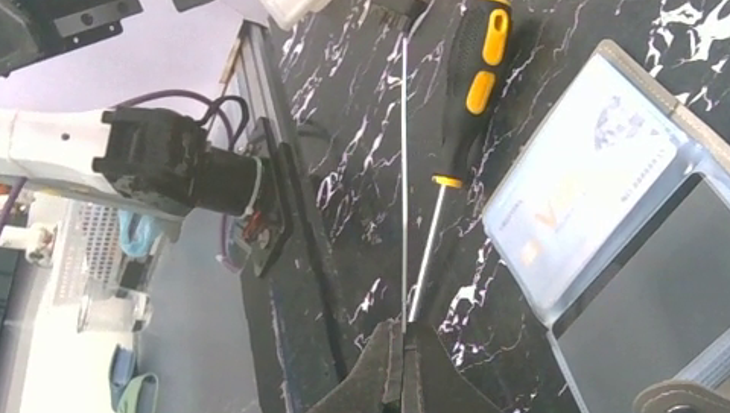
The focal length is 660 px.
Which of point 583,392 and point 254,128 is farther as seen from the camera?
point 254,128

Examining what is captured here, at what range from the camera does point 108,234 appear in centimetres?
118.4

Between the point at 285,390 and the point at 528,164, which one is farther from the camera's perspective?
the point at 285,390

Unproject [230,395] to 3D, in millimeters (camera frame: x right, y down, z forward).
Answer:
(-129, 183, 634)

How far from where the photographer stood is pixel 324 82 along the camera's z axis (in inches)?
23.68

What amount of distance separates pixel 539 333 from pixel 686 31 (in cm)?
13.8

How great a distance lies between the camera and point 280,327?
22.09 inches

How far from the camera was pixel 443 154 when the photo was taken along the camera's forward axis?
35.9 centimetres

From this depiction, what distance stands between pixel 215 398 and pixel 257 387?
122 millimetres

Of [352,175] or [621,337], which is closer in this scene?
[621,337]

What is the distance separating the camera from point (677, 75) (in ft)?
0.83

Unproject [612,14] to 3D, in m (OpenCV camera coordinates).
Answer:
(0.111, -0.086, 0.294)

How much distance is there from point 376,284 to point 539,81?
0.561ft

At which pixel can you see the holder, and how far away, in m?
(668, 261), 0.219 m

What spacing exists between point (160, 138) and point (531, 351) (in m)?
0.42

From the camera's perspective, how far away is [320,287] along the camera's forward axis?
511 mm

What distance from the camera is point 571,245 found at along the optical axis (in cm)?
26.3

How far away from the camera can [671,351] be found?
0.684ft
